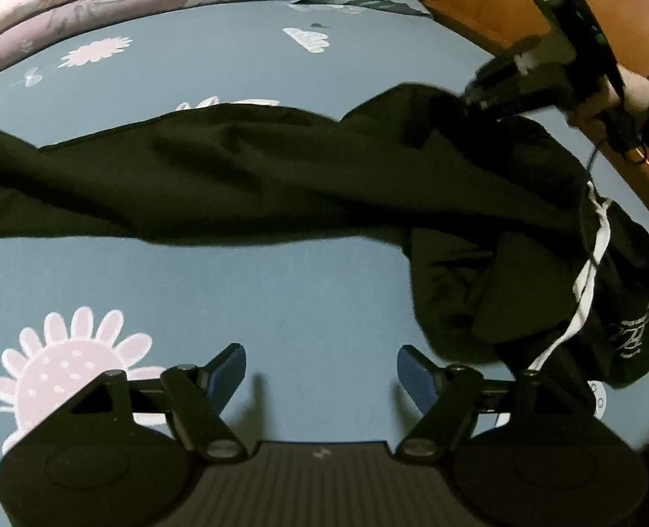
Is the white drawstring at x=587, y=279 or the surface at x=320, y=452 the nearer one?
the surface at x=320, y=452
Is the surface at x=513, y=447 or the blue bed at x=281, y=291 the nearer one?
the surface at x=513, y=447
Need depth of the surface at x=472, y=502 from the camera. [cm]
4.2 centimeters
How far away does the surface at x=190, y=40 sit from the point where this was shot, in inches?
17.6 inches
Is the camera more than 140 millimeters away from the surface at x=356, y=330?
yes
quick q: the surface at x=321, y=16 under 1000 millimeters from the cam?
yes
